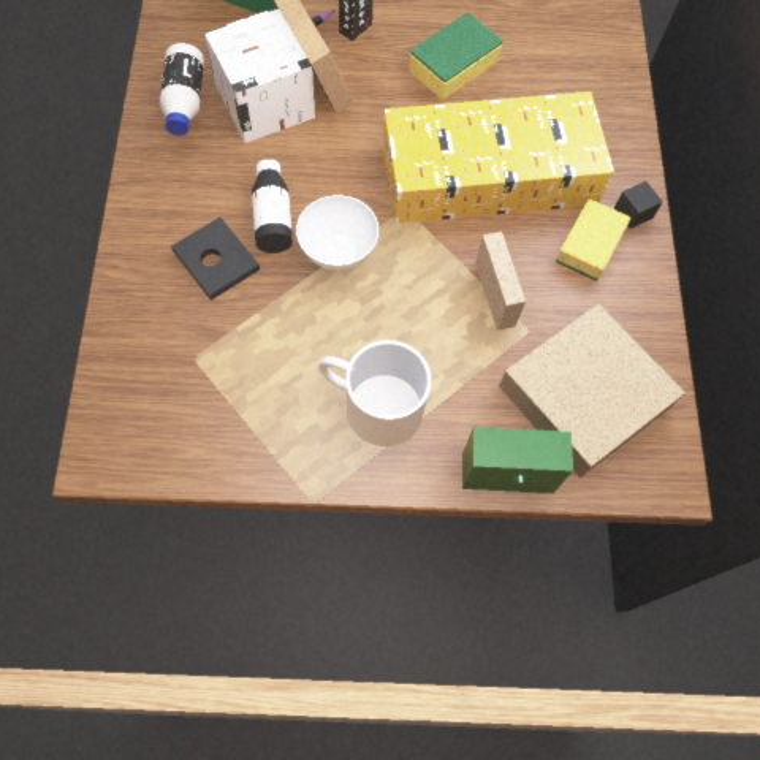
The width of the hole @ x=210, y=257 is 25 millimetres.
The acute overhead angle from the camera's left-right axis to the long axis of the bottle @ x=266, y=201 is 83 deg.
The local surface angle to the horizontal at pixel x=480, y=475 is 90 deg.
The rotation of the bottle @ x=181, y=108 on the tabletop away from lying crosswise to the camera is 89 deg.
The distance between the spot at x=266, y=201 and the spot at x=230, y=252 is 75 millimetres.
